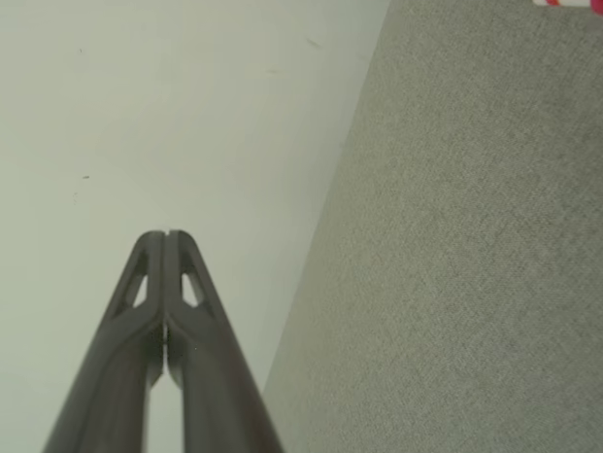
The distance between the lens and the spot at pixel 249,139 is 21.5 in.
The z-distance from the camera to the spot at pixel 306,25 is 19.1 in.
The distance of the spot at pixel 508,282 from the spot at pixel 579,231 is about 1.4 in.
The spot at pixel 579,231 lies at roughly 7.3 in from the camera.
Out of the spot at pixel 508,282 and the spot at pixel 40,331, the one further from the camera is the spot at pixel 40,331.
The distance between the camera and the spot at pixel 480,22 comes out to 9.5 in.
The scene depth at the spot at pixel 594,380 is 6.8 in.
